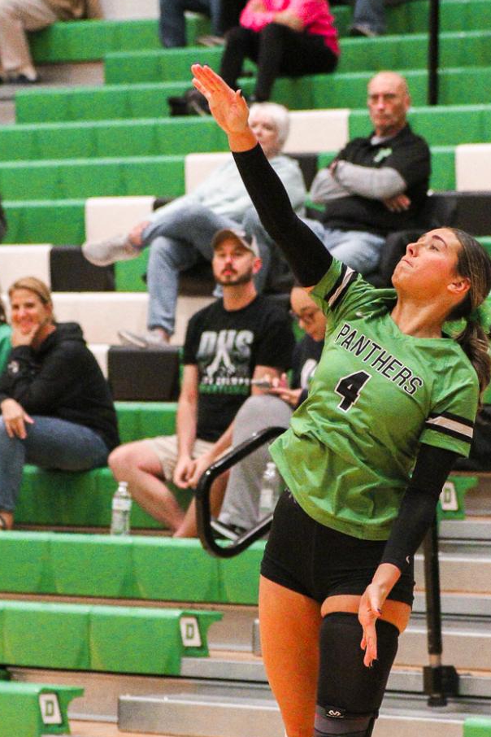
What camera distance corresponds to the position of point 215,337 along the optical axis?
15.4 m

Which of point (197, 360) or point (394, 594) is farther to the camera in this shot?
point (197, 360)

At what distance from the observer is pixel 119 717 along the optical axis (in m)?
13.9

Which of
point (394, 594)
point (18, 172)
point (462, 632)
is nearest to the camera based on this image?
point (394, 594)

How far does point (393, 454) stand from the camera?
8389 mm

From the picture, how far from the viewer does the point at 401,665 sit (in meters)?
13.5

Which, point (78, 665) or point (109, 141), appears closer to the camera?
point (78, 665)

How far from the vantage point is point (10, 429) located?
15831 mm

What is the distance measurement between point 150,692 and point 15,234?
6499mm

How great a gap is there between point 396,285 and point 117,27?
1616cm

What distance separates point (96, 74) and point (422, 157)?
8.23 m

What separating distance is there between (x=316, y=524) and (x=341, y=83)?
12.6 m

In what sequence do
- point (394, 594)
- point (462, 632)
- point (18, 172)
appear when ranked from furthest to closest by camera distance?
1. point (18, 172)
2. point (462, 632)
3. point (394, 594)

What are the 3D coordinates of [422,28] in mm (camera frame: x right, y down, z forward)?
(868, -1670, 22630)

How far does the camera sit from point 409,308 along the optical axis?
860cm

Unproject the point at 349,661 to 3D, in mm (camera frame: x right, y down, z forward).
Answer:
(184, 519, 8165)

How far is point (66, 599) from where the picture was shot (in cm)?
1544

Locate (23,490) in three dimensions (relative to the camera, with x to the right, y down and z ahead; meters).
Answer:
(-0.80, 0.44, 16.60)

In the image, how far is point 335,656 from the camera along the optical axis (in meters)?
8.19

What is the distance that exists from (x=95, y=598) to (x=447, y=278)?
691cm

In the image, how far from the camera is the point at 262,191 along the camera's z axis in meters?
8.24

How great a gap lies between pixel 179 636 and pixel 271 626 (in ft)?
18.2

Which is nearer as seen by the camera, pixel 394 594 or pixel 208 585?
pixel 394 594
